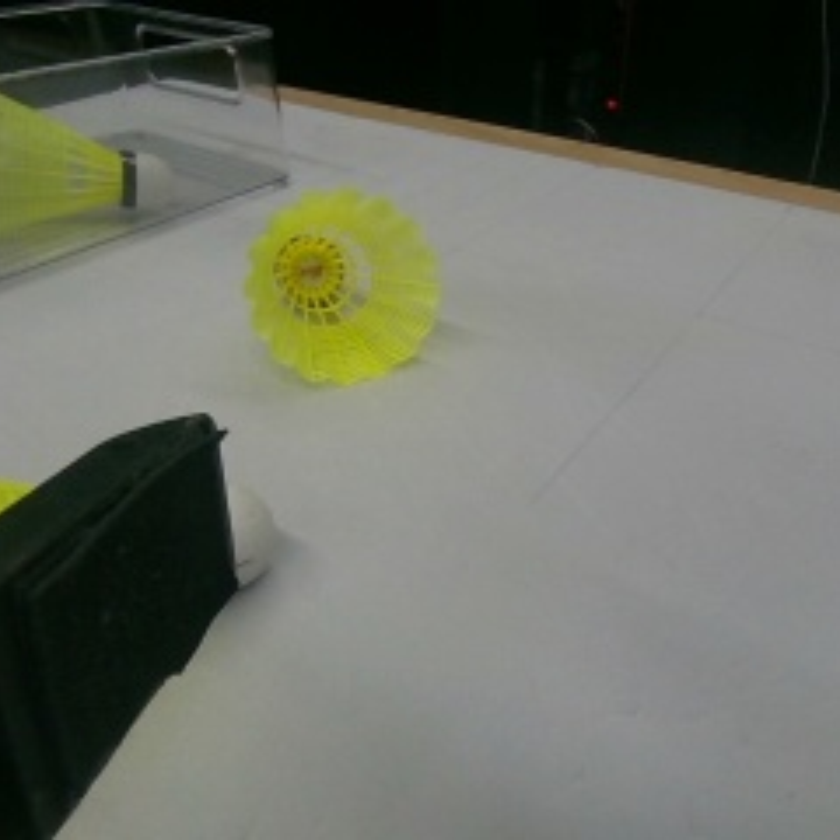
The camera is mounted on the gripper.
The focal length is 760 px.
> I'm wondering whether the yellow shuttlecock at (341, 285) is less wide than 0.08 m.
Yes
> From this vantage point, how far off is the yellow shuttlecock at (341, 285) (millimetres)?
266 mm
